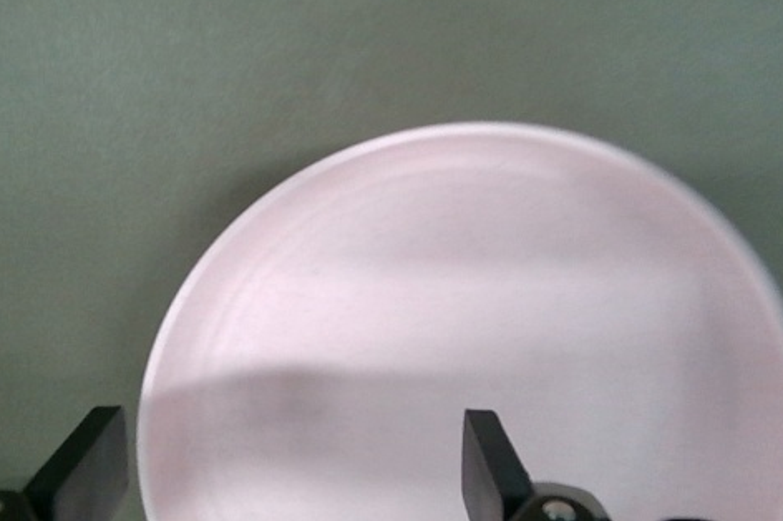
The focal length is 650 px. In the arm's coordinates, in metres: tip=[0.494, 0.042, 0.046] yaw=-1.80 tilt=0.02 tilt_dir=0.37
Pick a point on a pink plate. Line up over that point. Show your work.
Pink plate: at (530, 274)
Spot straight below the gripper: (304, 383)
Gap right in the image ≈ 0.076 m
Gap up in the image ≈ 0.036 m
Image right, in the arm's axes = (cos(yaw), sin(yaw)) = (cos(-1.80), sin(-1.80)) = (-0.227, -0.974)
Image up, in the arm's axes = (-sin(yaw), cos(yaw)) = (0.974, -0.227)
Move = gap right × image right + gap up × image up = 0.076 × (-0.227, -0.974) + 0.036 × (0.974, -0.227) = (0.018, -0.082) m
New position = tip + move = (0.494, 0.042) + (0.018, -0.082) = (0.512, -0.040) m
Length of the move = √(0.018² + (-0.082)²) = 0.084 m
Lined up before moving (within 0.02 m)? 0.084 ≥ 0.02, so no
